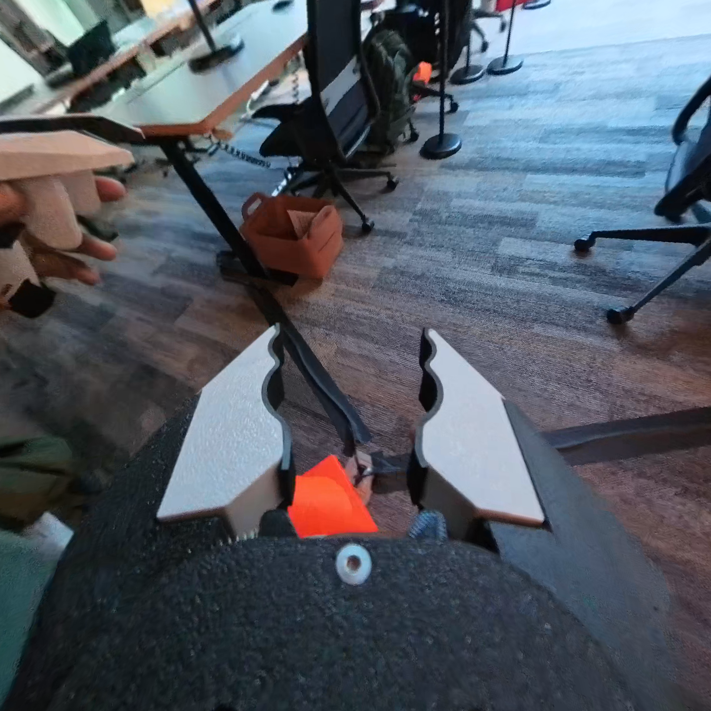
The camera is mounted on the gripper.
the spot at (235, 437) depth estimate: 0.08 m
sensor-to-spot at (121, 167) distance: 2.92 m
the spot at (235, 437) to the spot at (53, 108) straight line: 2.96 m
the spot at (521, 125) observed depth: 1.85 m
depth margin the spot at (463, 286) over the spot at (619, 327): 0.25 m
